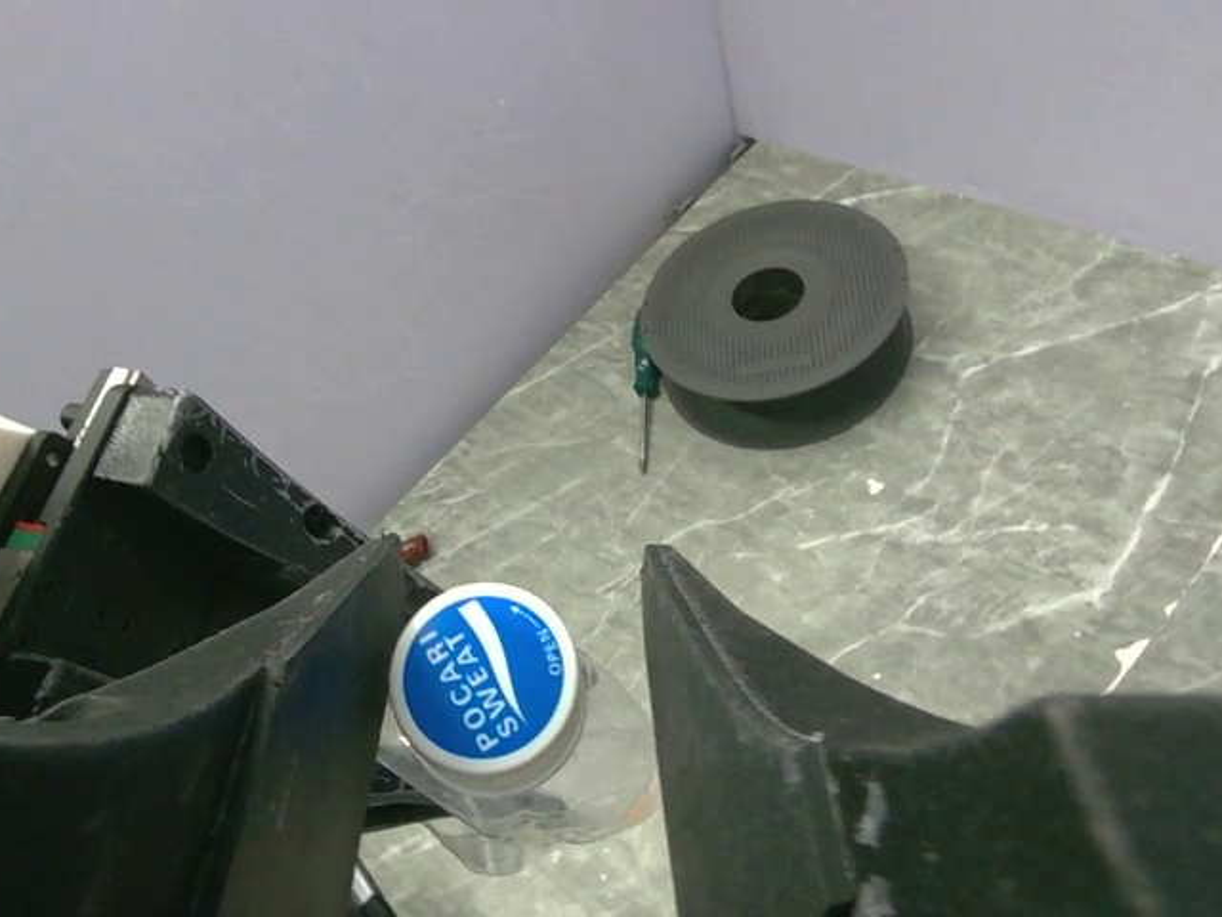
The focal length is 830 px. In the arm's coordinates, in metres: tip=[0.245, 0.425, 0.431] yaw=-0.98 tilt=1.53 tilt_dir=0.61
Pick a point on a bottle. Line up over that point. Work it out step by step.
Bottle: at (514, 730)
Where the gripper would land: (842, 911)
Gap right in the picture ~ 0.003 m
Gap up in the picture ~ -0.033 m (measured in the arm's xy plane; from this camera angle, the point appears above the landing spot)
Picture right, in the arm's axes = (cos(yaw), sin(yaw)) = (cos(-0.98), sin(-0.98)) = (0.557, -0.830)
Picture up, in the arm's axes = (-sin(yaw), cos(yaw)) = (0.830, 0.557)
Move = gap right * picture right + gap up * picture up = 0.003 * (0.557, -0.830) + (-0.033) * (0.830, 0.557) = (-0.026, -0.021) m
Target = tip + move = (0.245, 0.425) + (-0.026, -0.021) = (0.219, 0.404) m
Length of the move = sqrt((-0.026)**2 + (-0.021)**2) = 0.033 m
Lined up to begin with (within 0.02 m)? 0.033 >= 0.02, so no
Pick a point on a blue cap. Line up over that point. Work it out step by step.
Blue cap: at (485, 673)
Where the gripper would land: (842, 911)
Gap right in the picture ~ 0.000 m
Gap up in the picture ~ -0.025 m (measured in the arm's xy plane; from this camera angle, the point appears above the landing spot)
Picture right, in the arm's axes = (cos(yaw), sin(yaw)) = (cos(-0.98), sin(-0.98)) = (0.557, -0.830)
Picture up, in the arm's axes = (-sin(yaw), cos(yaw)) = (0.830, 0.557)
Move = gap right * picture right + gap up * picture up = 0.000 * (0.557, -0.830) + (-0.025) * (0.830, 0.557) = (-0.021, -0.014) m
Target = tip + move = (0.245, 0.425) + (-0.021, -0.014) = (0.224, 0.411) m
Length of the move = sqrt((-0.021)**2 + (-0.014)**2) = 0.025 m
Lined up to begin with (within 0.02 m)? 0.025 >= 0.02, so no
